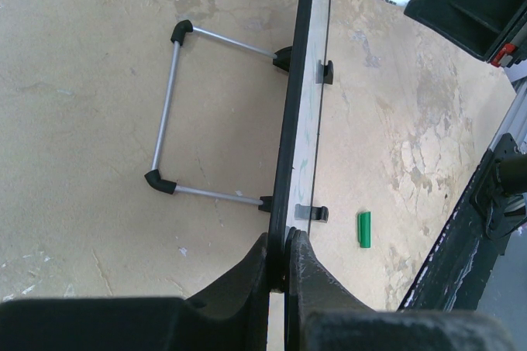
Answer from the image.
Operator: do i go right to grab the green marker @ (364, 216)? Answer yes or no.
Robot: Yes.
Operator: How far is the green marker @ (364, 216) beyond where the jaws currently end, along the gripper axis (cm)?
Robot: Something like 14.9 centimeters.
